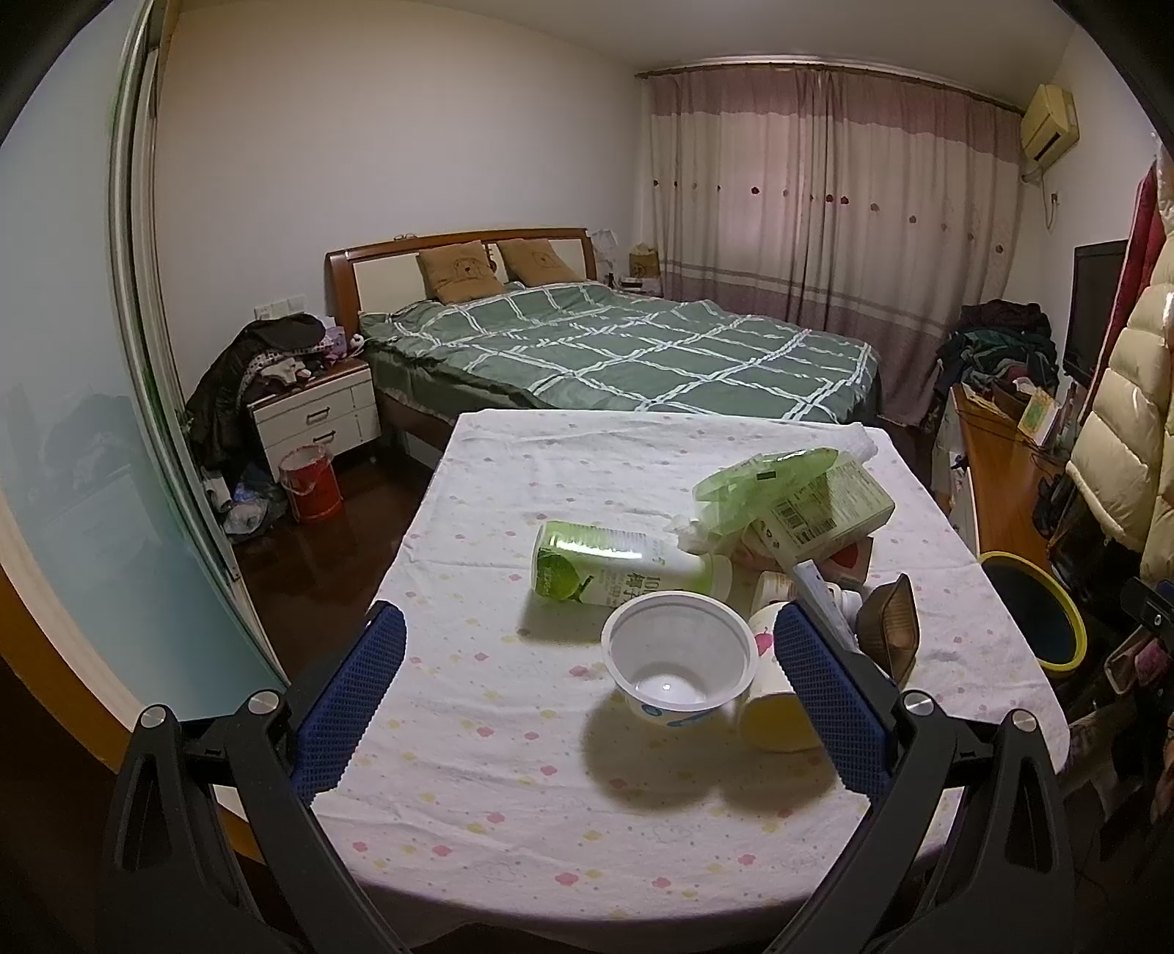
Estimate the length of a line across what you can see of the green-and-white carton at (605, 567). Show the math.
Actual size ≈ 15.0 cm
Edge pixels: (533, 556), (730, 587)
Size in the image = sqrt((730 - 533)^2 + (587 - 556)^2) = 199 px
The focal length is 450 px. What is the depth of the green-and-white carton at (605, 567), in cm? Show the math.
Distance from the camera = focal length * actual size / size in the image = 450 * 15.0 / 199 = 33.9 cm
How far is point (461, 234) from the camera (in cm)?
225.4
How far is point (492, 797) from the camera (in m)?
0.211
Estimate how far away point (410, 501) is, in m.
1.749
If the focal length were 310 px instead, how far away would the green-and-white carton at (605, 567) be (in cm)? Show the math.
Distance from the camera = focal length * actual size / size in the image = 310 * 15.0 / 199 = 23.4 cm
